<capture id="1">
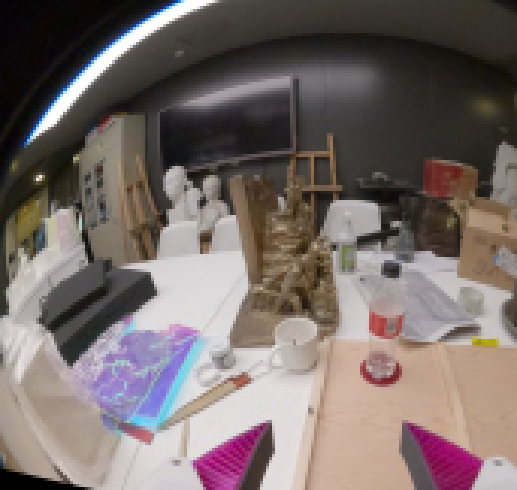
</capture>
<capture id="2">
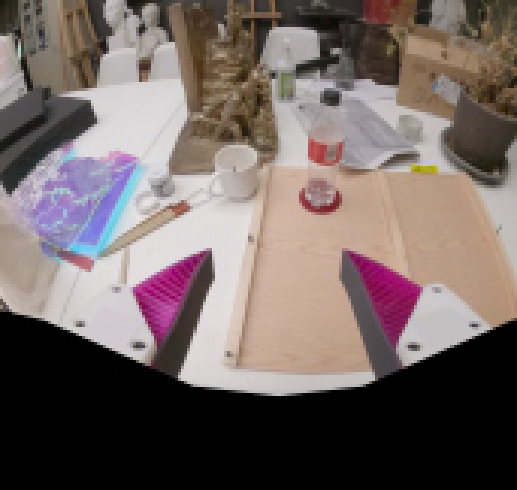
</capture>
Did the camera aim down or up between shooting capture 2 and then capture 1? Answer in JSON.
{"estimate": "up"}
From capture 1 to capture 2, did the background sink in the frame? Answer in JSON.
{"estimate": "no"}
